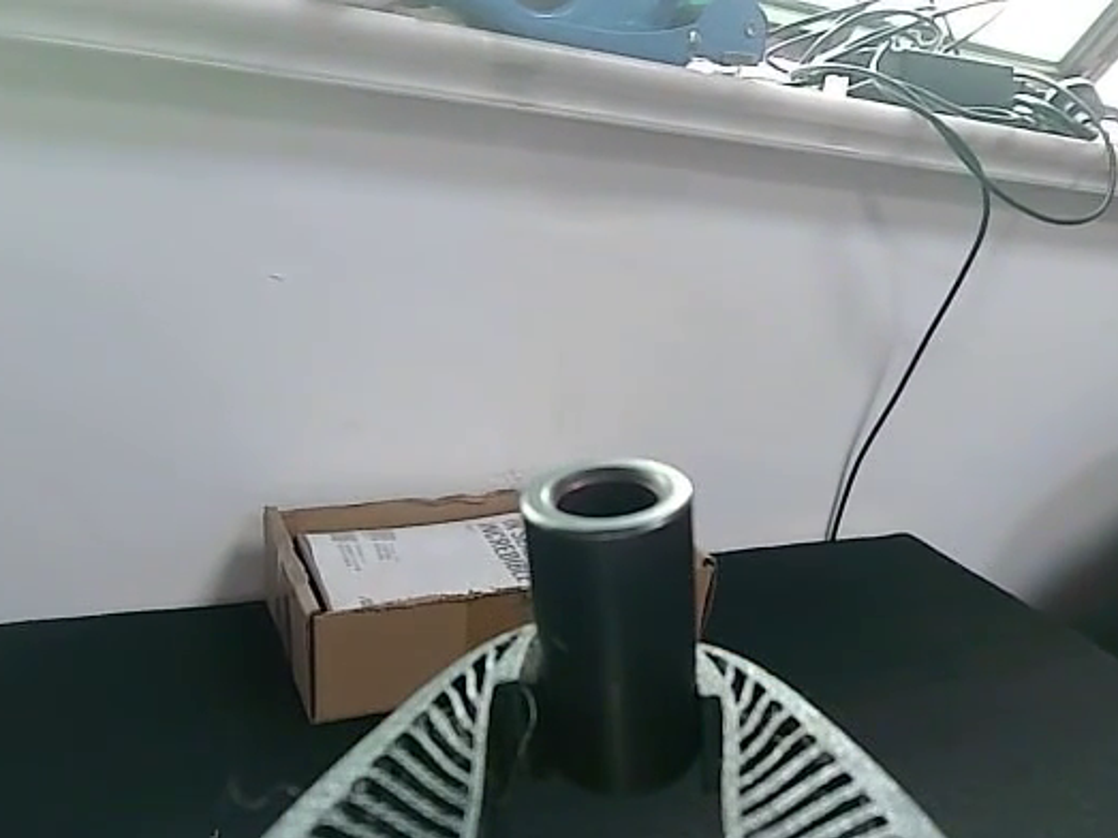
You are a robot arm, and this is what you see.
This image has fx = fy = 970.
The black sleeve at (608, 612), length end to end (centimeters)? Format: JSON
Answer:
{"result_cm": 4.2}
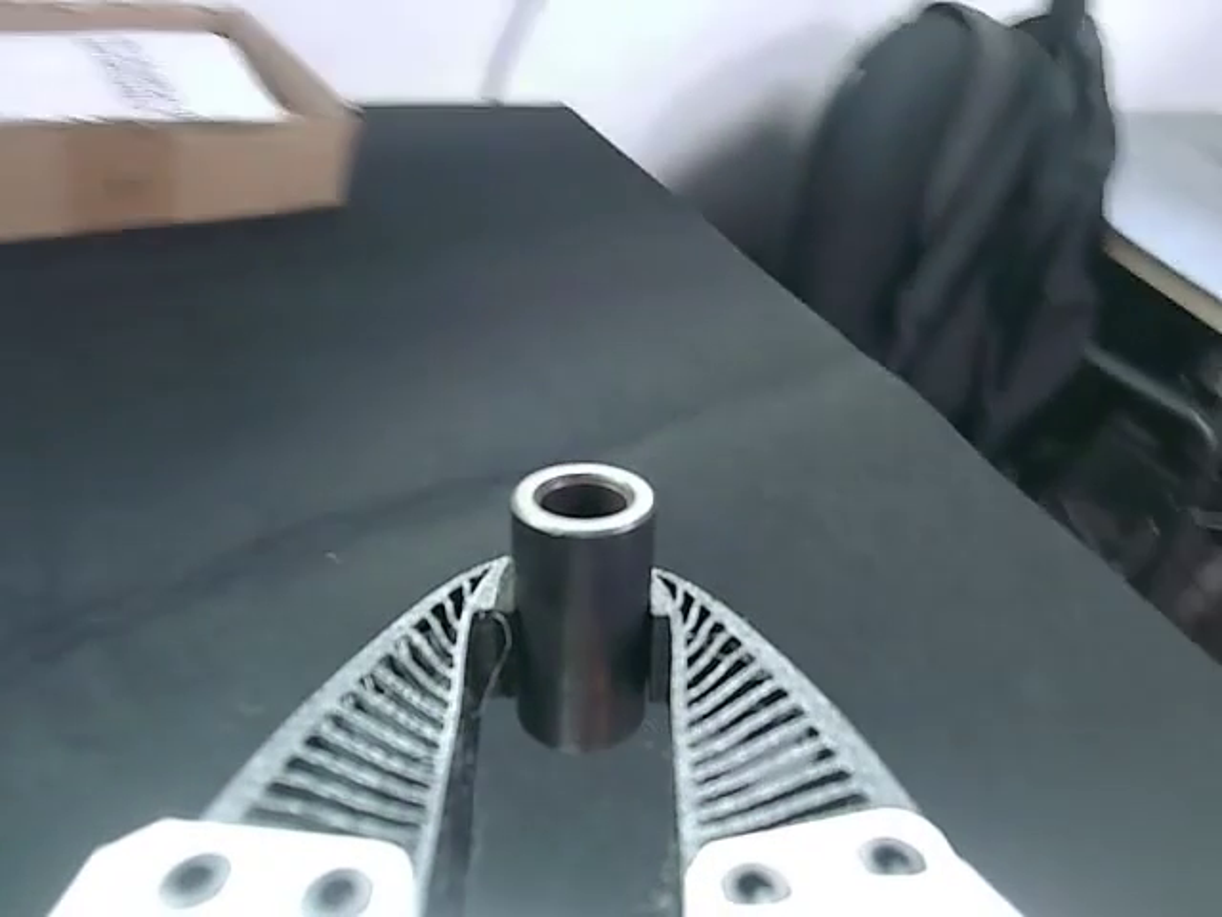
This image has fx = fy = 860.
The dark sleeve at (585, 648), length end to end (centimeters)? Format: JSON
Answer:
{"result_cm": 4.1}
